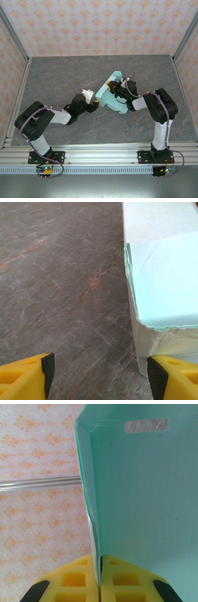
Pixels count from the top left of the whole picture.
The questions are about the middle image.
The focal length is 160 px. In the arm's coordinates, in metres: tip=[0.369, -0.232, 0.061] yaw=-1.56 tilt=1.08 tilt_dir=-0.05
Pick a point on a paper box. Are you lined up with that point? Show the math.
Paper box: at (172, 280)
Going straight down, the gripper lands at: (96, 378)
Error right in the picture ≈ 0.025 m
Error up in the picture ≈ 0.021 m
Picture right, in the arm's axes = (cos(yaw), sin(yaw)) = (cos(-1.56), sin(-1.56)) = (0.011, -1.000)
Picture up, in the arm's axes = (-sin(yaw), cos(yaw)) = (1.000, 0.011)
Move = error right * picture right + error up * picture up = 0.025 * (0.011, -1.000) + 0.021 * (1.000, 0.011) = (0.021, -0.025) m
Target = tip + move = (0.369, -0.232) + (0.021, -0.025) = (0.390, -0.257) m
Length of the move = sqrt(0.021^2 + (-0.025)^2) = 0.033 m
Lined up (within 0.02 m)? 0.033 >= 0.02, so no
